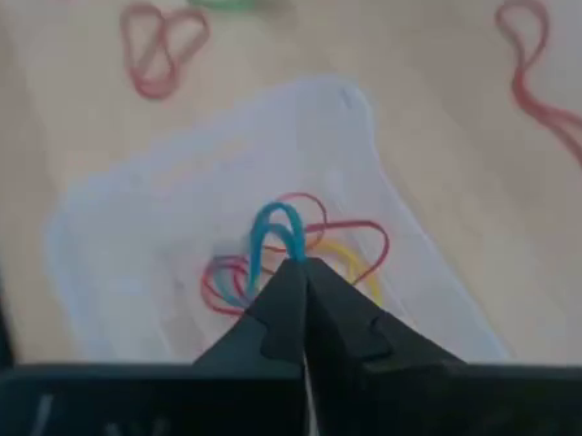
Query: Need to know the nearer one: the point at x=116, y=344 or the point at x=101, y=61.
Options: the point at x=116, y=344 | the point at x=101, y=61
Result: the point at x=116, y=344
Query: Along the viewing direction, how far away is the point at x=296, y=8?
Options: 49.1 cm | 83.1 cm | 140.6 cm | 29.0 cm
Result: 29.0 cm
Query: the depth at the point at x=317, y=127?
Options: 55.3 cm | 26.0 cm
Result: 26.0 cm
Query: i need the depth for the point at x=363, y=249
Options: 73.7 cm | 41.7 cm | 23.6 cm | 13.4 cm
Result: 23.6 cm
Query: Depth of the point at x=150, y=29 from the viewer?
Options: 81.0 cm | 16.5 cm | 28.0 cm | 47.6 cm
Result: 28.0 cm
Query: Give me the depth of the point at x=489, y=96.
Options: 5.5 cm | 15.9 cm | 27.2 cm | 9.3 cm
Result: 27.2 cm
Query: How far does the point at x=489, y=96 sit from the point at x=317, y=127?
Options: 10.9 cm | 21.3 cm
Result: 10.9 cm
